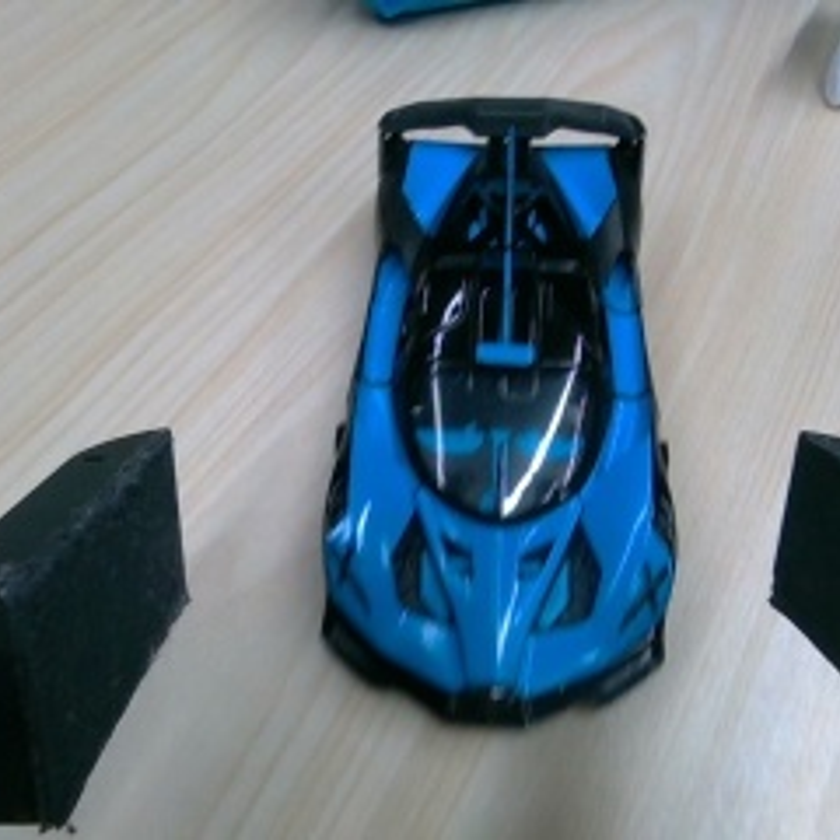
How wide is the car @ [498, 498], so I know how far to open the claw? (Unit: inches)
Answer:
2.5
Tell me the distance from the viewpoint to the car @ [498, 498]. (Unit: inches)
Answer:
5.8
